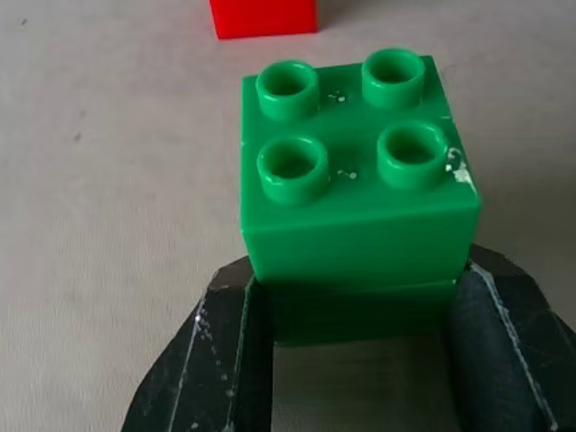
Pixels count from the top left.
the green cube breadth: 3.3 cm.
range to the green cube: 7.4 cm.
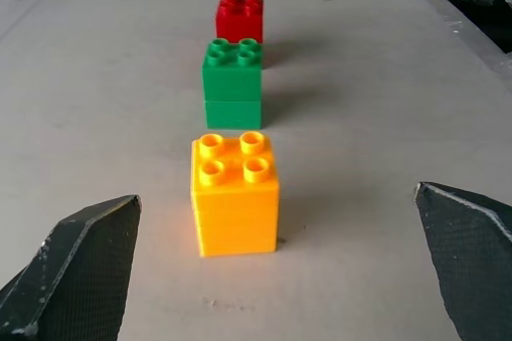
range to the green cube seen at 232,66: 20.2 cm.
